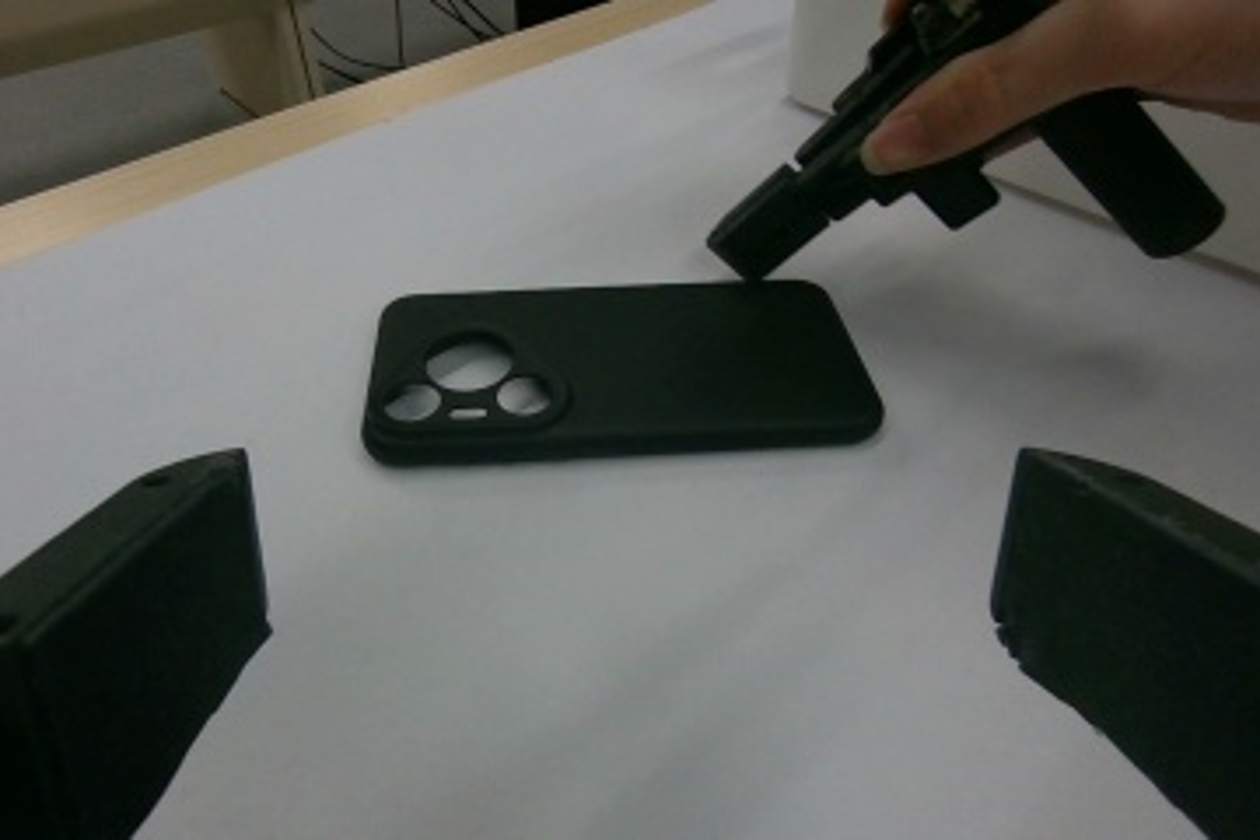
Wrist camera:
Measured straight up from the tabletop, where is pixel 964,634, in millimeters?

It's 0 millimetres up.

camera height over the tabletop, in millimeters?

It's 179 millimetres up.

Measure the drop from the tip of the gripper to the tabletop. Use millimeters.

I'd estimate 92 millimetres.

